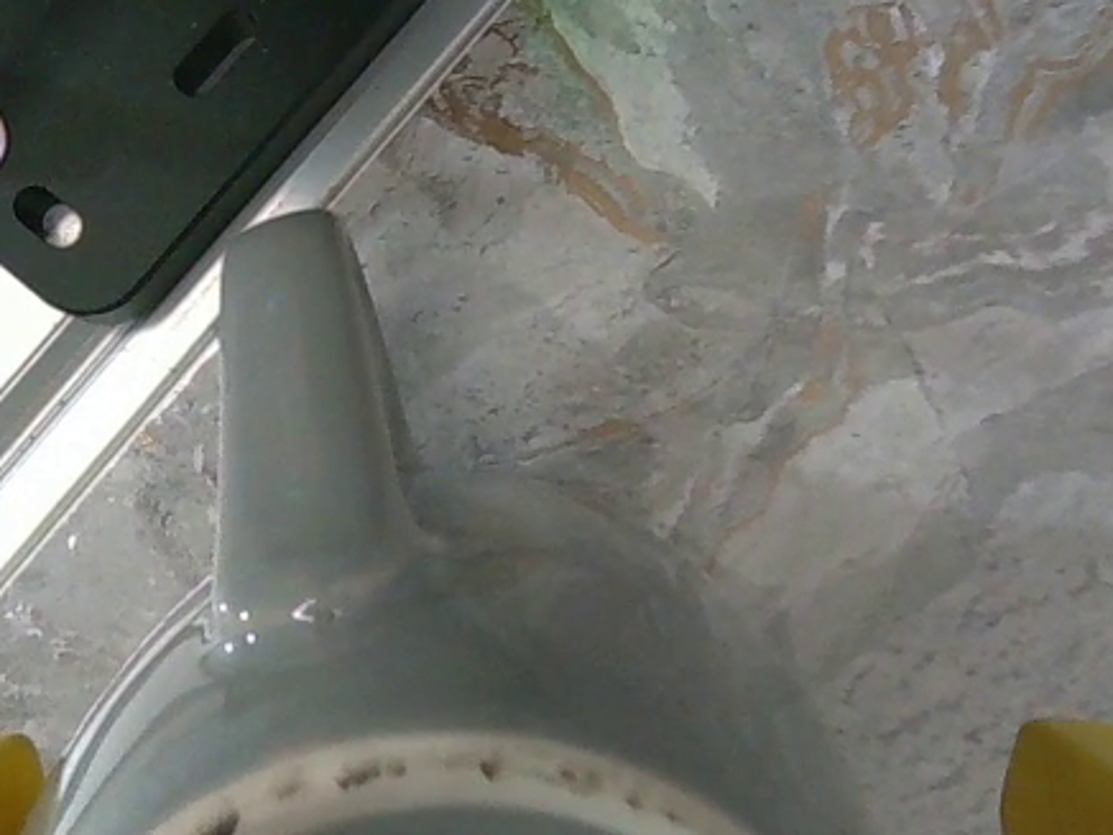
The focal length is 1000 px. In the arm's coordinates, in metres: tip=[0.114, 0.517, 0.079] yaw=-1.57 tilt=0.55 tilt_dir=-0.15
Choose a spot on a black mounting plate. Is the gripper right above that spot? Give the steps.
Black mounting plate: at (82, 67)
Spot straight below the gripper: (527, 774)
Offset right in the picture ≈ -0.060 m
Offset up in the picture ≈ 0.091 m
Picture right, in the arm's axes = (cos(yaw), sin(yaw)) = (cos(-1.57), sin(-1.57)) = (0.001, -1.000)
Picture up, in the arm's axes = (-sin(yaw), cos(yaw)) = (1.000, 0.001)
Move = offset right * picture right + offset up * picture up = -0.060 * (0.001, -1.000) + 0.091 * (1.000, 0.001) = (0.091, 0.060) m
Goal = tip + move = (0.114, 0.517) + (0.091, 0.060) = (0.205, 0.577) m
Distance to move = sqrt(0.091^2 + 0.060^2) = 0.109 m
Lined up (within 0.02 m)? 0.109 >= 0.02, so no
